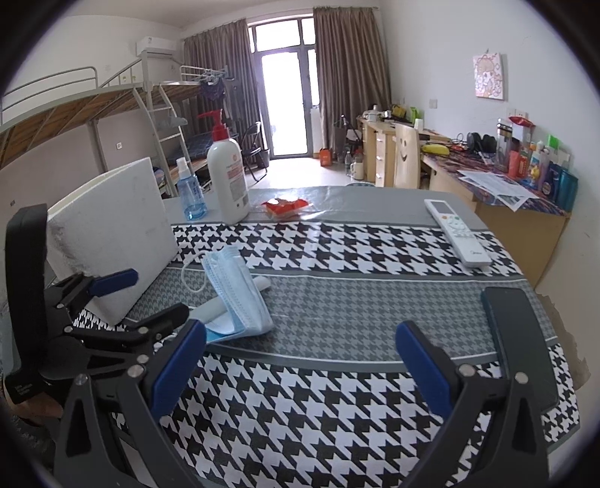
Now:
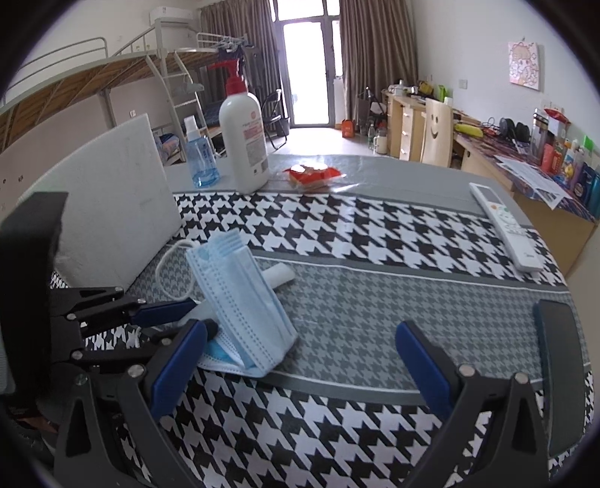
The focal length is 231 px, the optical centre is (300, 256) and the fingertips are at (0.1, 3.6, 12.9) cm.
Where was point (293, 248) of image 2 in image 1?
[269, 265]
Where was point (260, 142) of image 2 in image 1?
[240, 180]
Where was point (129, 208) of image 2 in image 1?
[137, 235]
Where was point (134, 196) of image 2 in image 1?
[141, 225]
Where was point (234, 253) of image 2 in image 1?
[233, 258]
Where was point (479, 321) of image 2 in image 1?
[424, 308]
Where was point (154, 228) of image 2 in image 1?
[157, 253]
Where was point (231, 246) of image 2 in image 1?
[231, 253]
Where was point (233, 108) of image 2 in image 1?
[218, 152]
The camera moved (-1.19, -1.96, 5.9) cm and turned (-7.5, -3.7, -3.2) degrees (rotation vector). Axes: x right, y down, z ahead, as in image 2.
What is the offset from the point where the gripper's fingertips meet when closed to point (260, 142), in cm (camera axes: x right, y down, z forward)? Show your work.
In image 1: (240, 180)
Lens distortion: too large to triangulate
Depth by eye ≈ 28.3 cm
Right of the camera ≈ -5.5 cm
Down from the camera ≈ -15.4 cm
From the fingertips = (right, down, depth) - fingertips = (-5.5, -15.4, 28.3) - (0.1, 3.6, 12.9) = (-5.6, -19.0, 15.4) cm
Is that point where the fingertips would close? no
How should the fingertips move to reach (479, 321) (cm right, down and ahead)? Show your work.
In image 1: (424, 308)
Lens distortion: too large to triangulate
Depth by eye ≈ 14.1 cm
Right of the camera ≈ 14.7 cm
Down from the camera ≈ 5.3 cm
From the fingertips = (right, down, depth) - fingertips = (14.7, 5.3, 14.1) - (0.1, 3.6, 12.9) = (14.6, 1.7, 1.2) cm
Is that point where the fingertips would close? no
